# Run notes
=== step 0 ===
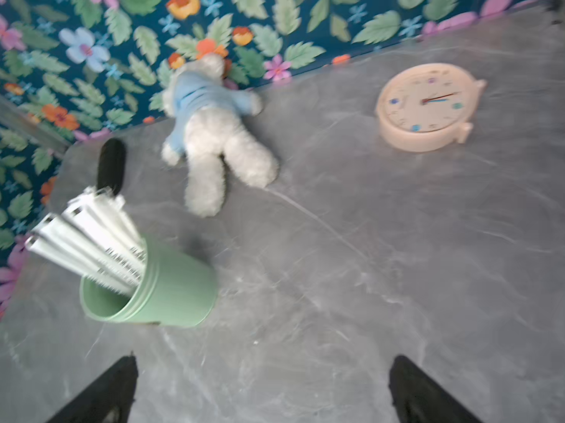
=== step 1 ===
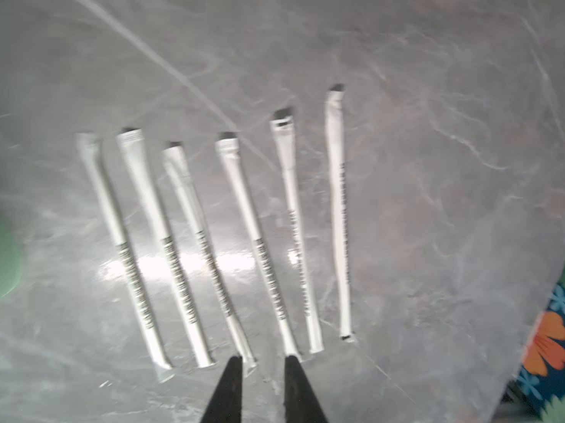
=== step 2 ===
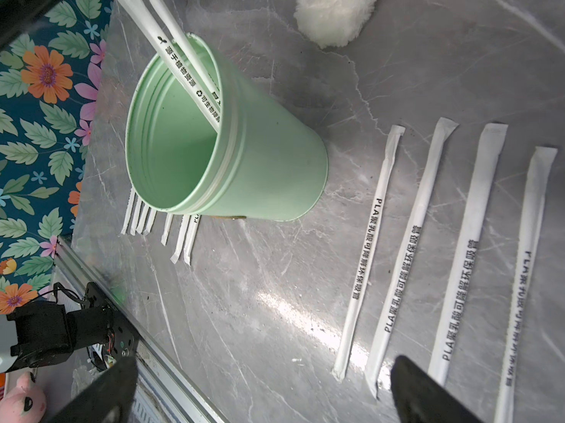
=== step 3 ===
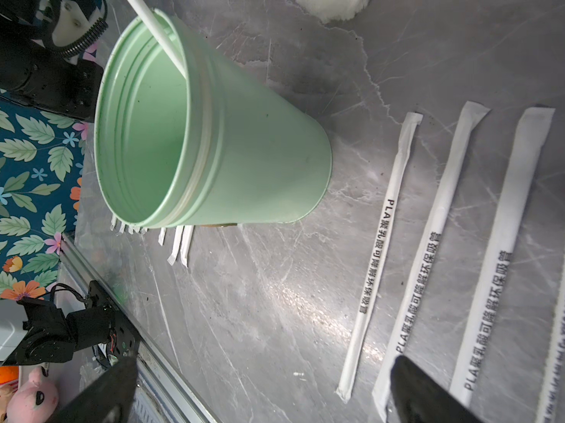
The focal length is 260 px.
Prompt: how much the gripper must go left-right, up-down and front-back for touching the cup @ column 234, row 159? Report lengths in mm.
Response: 12 mm to the left / 55 mm up / 76 mm forward

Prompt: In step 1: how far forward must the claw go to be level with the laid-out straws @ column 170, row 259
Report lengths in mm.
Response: 132 mm

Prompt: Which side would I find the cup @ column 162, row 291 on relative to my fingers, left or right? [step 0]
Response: left

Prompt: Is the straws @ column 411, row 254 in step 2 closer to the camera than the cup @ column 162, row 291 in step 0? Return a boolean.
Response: true

